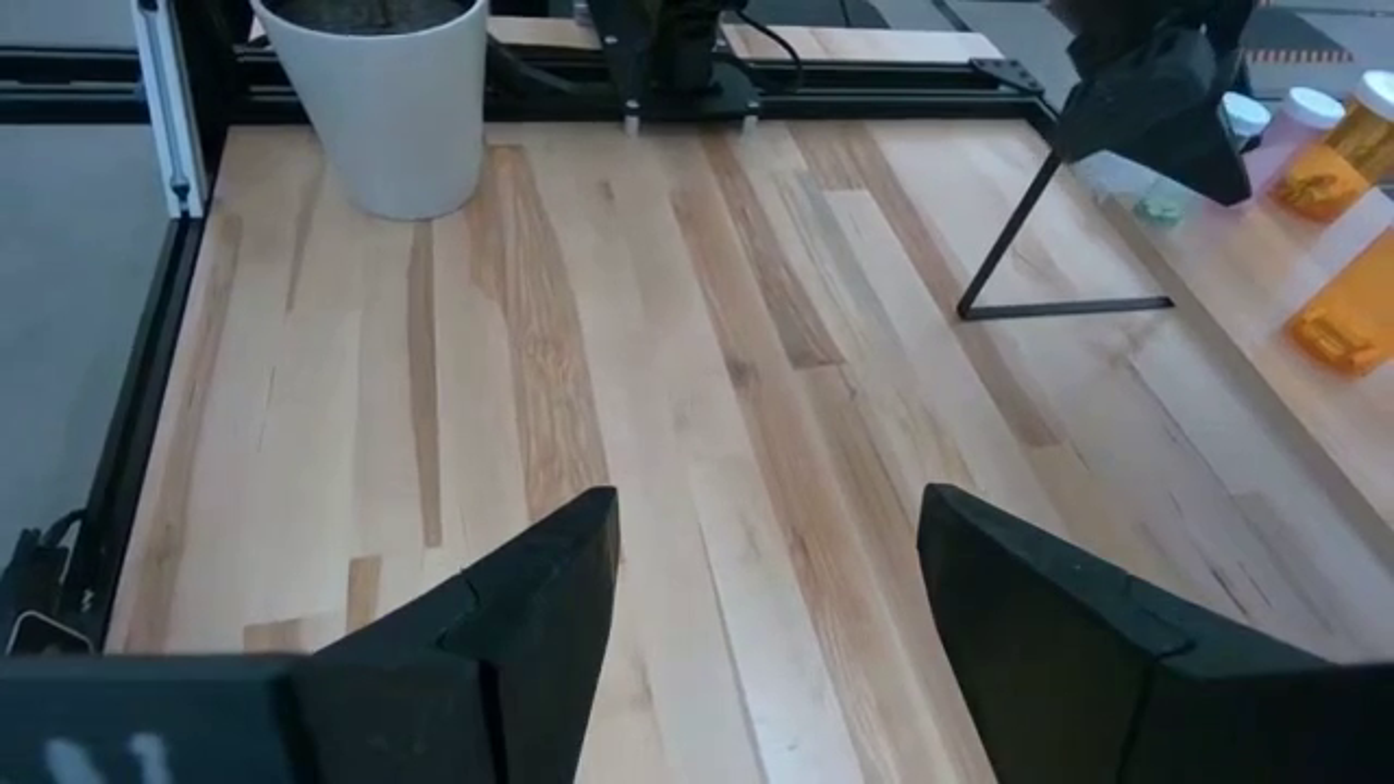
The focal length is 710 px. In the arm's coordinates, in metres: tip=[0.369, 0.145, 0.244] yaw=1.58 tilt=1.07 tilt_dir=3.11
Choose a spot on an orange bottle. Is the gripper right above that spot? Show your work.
Orange bottle: at (1342, 325)
Spot straight below the gripper: below the image
Gap right in the image ~ 0.281 m
Gap up in the image ~ 0.170 m
Image right, in the arm's axes = (cos(yaw), sin(yaw)) = (cos(1.58), sin(1.58)) = (-0.009, 1.000)
Image up, in the arm's axes = (-sin(yaw), cos(yaw)) = (-1.000, -0.009)
Move = gap right * image right + gap up * image up = 0.281 * (-0.009, 1.000) + 0.170 * (-1.000, -0.009) = (-0.173, 0.279) m
Target = tip + move = (0.369, 0.145) + (-0.173, 0.279) = (0.196, 0.424) m
Distance to move = sqrt((-0.173)**2 + 0.279**2) = 0.328 m
Lined up (within 0.02 m)? 0.328 >= 0.02, so no
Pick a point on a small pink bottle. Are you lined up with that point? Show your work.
Small pink bottle: at (1310, 116)
Spot straight below the gripper: below the image
Gap right in the image ~ 0.289 m
Gap up in the image ~ 0.271 m
Image right, in the arm's axes = (cos(yaw), sin(yaw)) = (cos(1.58), sin(1.58)) = (-0.009, 1.000)
Image up, in the arm's axes = (-sin(yaw), cos(yaw)) = (-1.000, -0.009)
Move = gap right * image right + gap up * image up = 0.289 * (-0.009, 1.000) + 0.271 * (-1.000, -0.009) = (-0.274, 0.287) m
Target = tip + move = (0.369, 0.145) + (-0.274, 0.287) = (0.095, 0.432) m
Distance to move = sqrt((-0.274)**2 + 0.287**2) = 0.397 m
Lined up (within 0.02 m)? 0.397 >= 0.02, so no
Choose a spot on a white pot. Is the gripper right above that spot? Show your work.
White pot: at (388, 88)
Spot straight below the gripper: below the image
Gap right in the image ~ -0.187 m
Gap up in the image ~ 0.343 m
Image right, in the arm's axes = (cos(yaw), sin(yaw)) = (cos(1.58), sin(1.58)) = (-0.009, 1.000)
Image up, in the arm's axes = (-sin(yaw), cos(yaw)) = (-1.000, -0.009)
Move = gap right * image right + gap up * image up = -0.187 * (-0.009, 1.000) + 0.343 * (-1.000, -0.009) = (-0.341, -0.190) m
Target = tip + move = (0.369, 0.145) + (-0.341, -0.190) = (0.028, -0.045) m
Distance to move = sqrt((-0.341)**2 + (-0.190)**2) = 0.390 m
Lined up (within 0.02 m)? 0.390 >= 0.02, so no
